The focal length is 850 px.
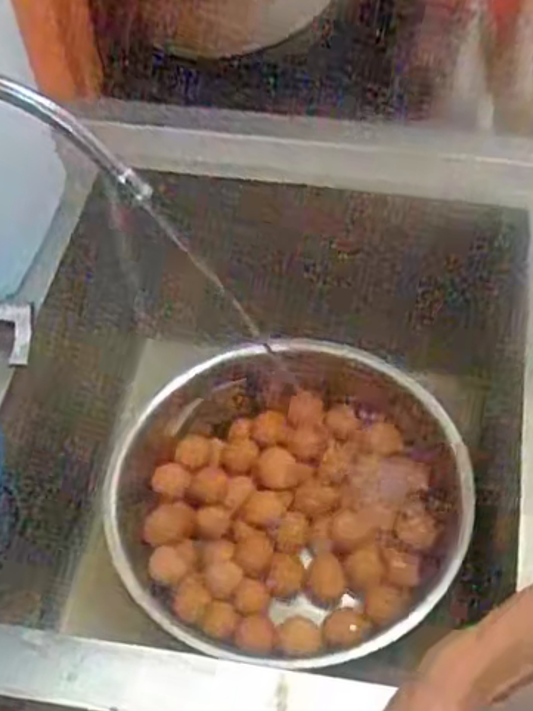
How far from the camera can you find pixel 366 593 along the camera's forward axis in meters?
0.867

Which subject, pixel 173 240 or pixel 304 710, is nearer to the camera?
pixel 304 710

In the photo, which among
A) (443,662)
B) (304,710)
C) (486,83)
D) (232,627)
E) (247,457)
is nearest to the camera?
(443,662)

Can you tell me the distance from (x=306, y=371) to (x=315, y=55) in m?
0.828

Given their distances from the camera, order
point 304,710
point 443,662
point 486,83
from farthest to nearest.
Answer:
point 486,83 > point 304,710 > point 443,662

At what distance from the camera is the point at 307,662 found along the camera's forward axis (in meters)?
0.740

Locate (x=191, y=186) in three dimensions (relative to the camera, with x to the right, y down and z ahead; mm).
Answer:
(-79, -175, 922)

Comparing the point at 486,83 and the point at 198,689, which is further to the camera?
the point at 486,83

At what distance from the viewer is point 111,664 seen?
596 millimetres

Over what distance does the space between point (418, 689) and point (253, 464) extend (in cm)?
51.5

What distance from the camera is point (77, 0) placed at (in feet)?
3.883

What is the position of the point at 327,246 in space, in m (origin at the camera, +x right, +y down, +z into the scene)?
(0.067, -0.119, 0.959)

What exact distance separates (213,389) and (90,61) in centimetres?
58.5

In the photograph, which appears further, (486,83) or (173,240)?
(486,83)

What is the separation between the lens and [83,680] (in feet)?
1.940

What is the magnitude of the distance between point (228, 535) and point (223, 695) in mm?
329

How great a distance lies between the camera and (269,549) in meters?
0.904

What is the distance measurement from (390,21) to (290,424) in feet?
2.912

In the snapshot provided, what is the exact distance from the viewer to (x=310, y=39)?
1.474 metres

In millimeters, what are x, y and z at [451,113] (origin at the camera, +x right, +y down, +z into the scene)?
(373, -483, 1770)

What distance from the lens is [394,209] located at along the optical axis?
902mm

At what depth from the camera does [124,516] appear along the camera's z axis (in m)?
0.899

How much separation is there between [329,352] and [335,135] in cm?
22.7
